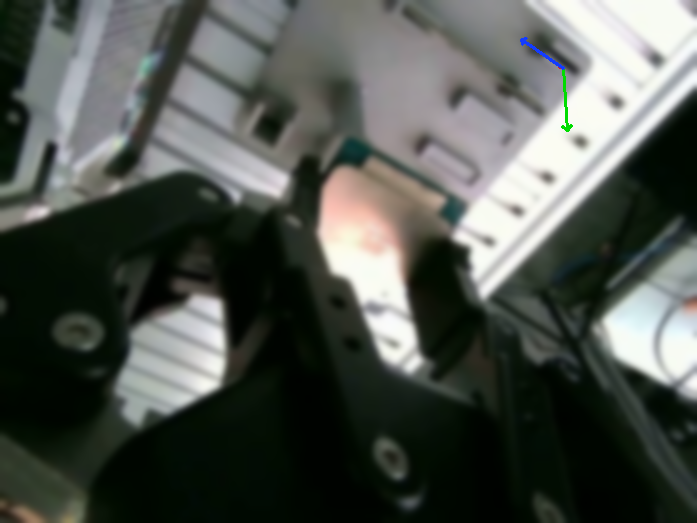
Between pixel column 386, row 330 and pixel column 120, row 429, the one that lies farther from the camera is pixel column 386, row 330.
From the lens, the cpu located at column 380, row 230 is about 0.146 m away.
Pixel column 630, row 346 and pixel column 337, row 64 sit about 1.495 m from each other.
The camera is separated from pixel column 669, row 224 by 1.148 m.
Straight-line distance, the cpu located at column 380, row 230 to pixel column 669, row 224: 1.264 m.
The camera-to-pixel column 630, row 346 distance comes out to 1.491 m.
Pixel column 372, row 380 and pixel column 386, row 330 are 0.460 m apart.
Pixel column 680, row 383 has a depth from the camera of 1.581 m.
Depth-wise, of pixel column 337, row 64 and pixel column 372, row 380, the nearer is pixel column 372, row 380.
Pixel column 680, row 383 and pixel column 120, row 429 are 1.935 m apart.
